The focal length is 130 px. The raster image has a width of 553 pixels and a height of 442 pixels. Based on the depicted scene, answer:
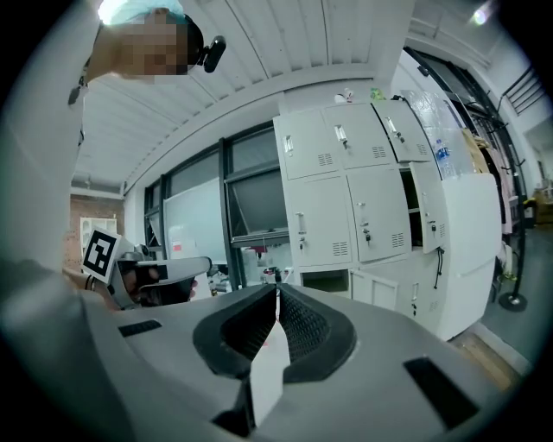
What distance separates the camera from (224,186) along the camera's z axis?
1.583 metres

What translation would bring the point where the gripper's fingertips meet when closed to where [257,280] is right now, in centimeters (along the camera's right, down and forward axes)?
(-26.1, 77.1, 156.2)

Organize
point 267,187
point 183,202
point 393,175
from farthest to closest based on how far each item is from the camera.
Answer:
point 183,202, point 267,187, point 393,175

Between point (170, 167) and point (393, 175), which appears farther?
point (170, 167)

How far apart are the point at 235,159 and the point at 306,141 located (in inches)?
57.28

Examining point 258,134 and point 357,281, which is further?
point 258,134

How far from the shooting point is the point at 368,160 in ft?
1.772

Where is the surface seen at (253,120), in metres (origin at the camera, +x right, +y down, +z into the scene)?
(-0.315, -1.309, 1.452)

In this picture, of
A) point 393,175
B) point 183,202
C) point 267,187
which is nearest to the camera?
point 393,175

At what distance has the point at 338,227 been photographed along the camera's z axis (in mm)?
581

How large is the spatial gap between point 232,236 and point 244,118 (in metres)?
1.509

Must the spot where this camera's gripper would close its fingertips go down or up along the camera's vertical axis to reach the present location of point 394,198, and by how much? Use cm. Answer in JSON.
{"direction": "up", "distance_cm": 16.0}

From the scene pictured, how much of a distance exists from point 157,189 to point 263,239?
2.826m

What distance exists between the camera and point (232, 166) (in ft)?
5.835

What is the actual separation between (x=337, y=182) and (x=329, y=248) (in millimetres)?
318

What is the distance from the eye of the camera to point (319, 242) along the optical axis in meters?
0.605

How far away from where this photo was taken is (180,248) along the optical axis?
1.068 meters

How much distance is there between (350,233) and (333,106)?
733 millimetres

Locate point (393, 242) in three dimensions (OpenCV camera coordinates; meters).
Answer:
(0.546, 0.103, 0.494)

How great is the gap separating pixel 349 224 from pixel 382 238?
0.175 meters

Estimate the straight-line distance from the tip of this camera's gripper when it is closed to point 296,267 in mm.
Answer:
566

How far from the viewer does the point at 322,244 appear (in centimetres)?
59.9

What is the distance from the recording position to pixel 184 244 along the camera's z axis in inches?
43.19

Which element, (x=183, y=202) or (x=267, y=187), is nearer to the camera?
(x=267, y=187)

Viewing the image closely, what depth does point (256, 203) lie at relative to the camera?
1611mm

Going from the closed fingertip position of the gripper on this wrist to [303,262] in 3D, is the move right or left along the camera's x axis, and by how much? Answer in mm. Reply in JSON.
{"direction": "right", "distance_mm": 136}

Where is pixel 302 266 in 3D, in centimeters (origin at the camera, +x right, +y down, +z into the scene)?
(12.5, 22.9, 62.4)
